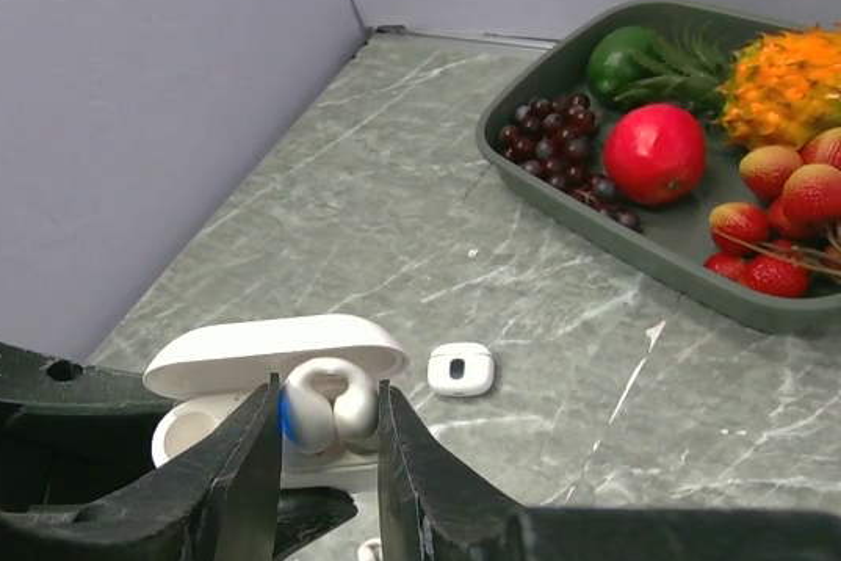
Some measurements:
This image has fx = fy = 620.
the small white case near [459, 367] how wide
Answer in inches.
2.1in

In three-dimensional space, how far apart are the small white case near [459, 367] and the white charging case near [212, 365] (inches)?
14.7in

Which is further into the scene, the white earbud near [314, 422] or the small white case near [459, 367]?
The small white case

